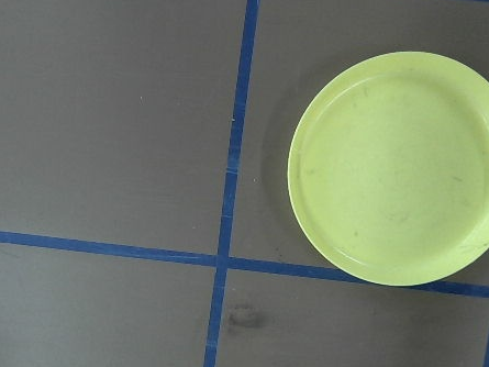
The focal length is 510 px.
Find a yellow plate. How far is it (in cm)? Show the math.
Position in the image: (406, 166)
Edge pixels: (354, 66), (456, 270)
Apparent size = √((456 − 354)² + (270 − 66)²) = 228 px
Physical size ≈ 18.5 cm
Distance = focal length × physical size ÷ apparent size = 510 × 18.5 ÷ 228 = 41.4 cm
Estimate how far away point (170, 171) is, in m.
0.43
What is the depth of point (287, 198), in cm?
42.9
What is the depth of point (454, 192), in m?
0.42
